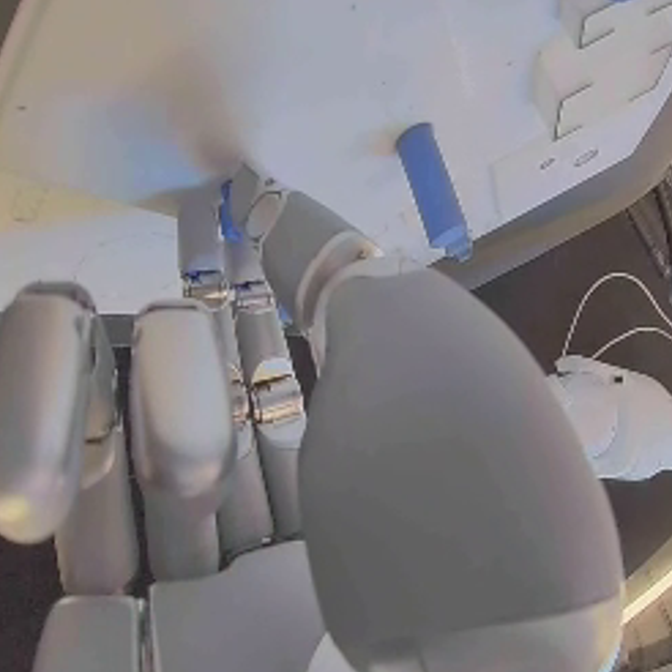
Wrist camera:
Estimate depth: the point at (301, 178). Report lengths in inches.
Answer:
6.3
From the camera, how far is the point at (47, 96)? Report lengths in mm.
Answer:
71
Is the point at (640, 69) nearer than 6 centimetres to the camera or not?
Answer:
No
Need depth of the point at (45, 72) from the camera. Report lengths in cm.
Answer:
6.4
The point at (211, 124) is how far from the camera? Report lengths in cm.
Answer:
11.0
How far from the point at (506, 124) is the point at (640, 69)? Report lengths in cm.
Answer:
7.5
